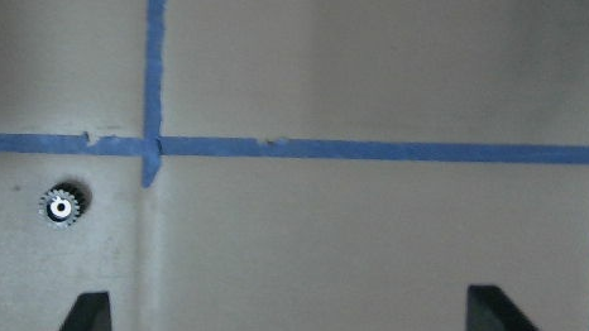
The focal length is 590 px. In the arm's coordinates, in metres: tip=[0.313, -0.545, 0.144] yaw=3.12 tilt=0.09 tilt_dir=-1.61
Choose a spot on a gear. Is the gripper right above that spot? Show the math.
Gear: pixel (63, 201)
Going straight down, the gripper lands at: (264, 194)
Offset right in the picture ≈ -0.106 m
Offset up in the picture ≈ -0.001 m
Picture right, in the arm's axes = (cos(yaw), sin(yaw)) = (cos(3.12), sin(3.12)) = (-1.000, 0.022)
Picture up, in the arm's axes = (-sin(yaw), cos(yaw)) = (-0.022, -1.000)
Move = offset right · picture right + offset up · picture up = -0.106 · (-1.000, 0.022) + (-0.001) · (-0.022, -1.000) = (0.106, -0.001) m
Goal = tip + move = (0.313, -0.545) + (0.106, -0.001) = (0.419, -0.546) m
Distance to move = √(0.106² + (-0.001)²) = 0.106 m
Lined up (within 0.02 m)? 0.106 ≥ 0.02, so no
